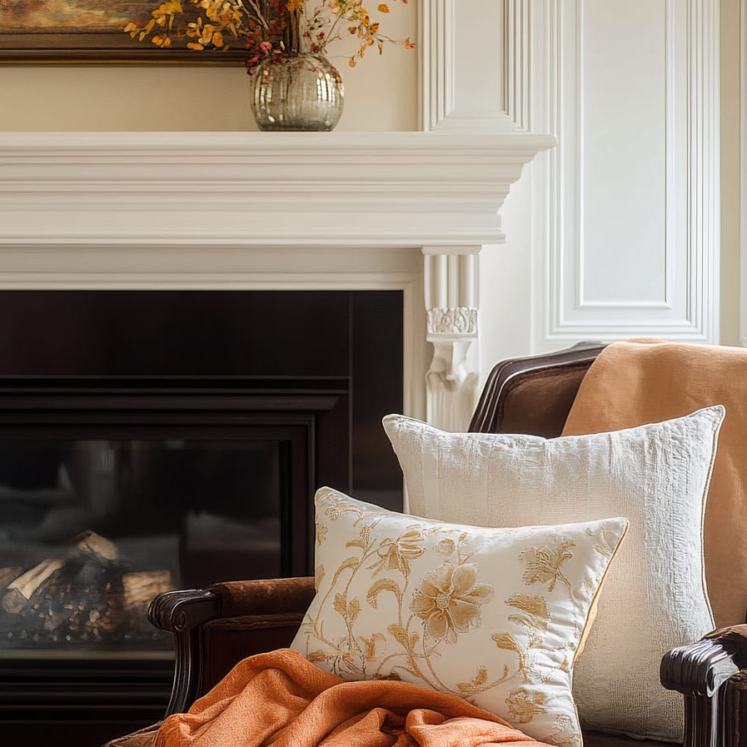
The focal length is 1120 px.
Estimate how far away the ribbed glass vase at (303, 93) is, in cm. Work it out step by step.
Endpoints: (250, 93), (343, 93)
True size ≈ 21.2 cm
Size in the image = 343 - 250 = 93 px
Distance = focal length · true size / size in the image = 1120 · 21.2 / 93 = 255.3 cm
